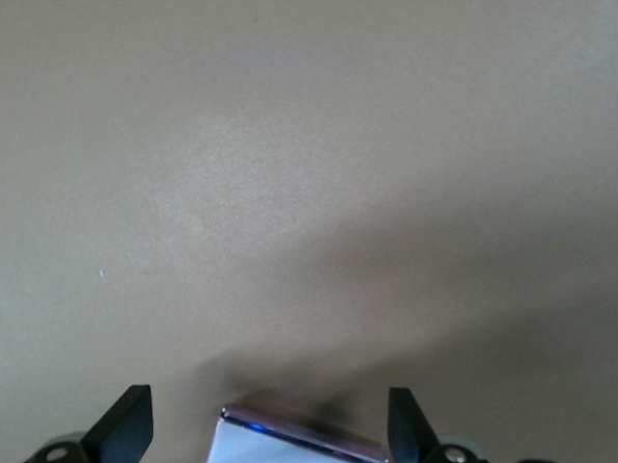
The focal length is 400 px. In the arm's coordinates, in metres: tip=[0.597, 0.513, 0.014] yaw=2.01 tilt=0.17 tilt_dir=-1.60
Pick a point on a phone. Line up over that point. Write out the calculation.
Phone: at (265, 457)
Spot straight below the gripper: (283, 382)
Offset right in the image ≈ -0.005 m
Offset up in the image ≈ -0.025 m
Image right, in the arm's axes = (cos(yaw), sin(yaw)) = (cos(2.01), sin(2.01)) = (-0.425, 0.905)
Image up, in the arm's axes = (-sin(yaw), cos(yaw)) = (-0.905, -0.425)
Move = offset right * image right + offset up * image up = -0.005 * (-0.425, 0.905) + (-0.025) * (-0.905, -0.425) = (0.025, 0.006) m
New position = tip + move = (0.597, 0.513) + (0.025, 0.006) = (0.622, 0.519) m
Length of the move = sqrt(0.025^2 + 0.006^2) = 0.026 m
Lined up to begin with (within 0.02 m)? 0.026 >= 0.02, so no
